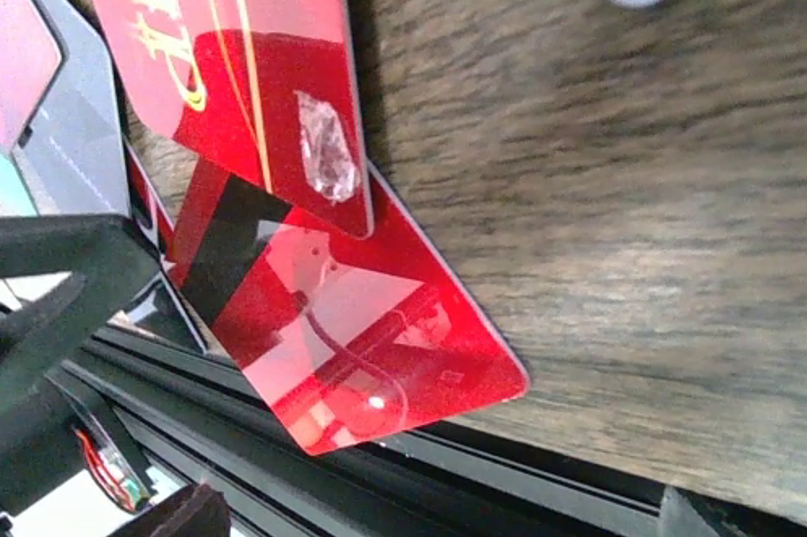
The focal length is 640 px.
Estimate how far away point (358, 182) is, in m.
0.070
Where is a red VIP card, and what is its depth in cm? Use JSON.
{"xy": [361, 339], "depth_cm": 9.5}
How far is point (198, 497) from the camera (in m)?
0.086
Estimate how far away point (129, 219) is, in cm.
13.0
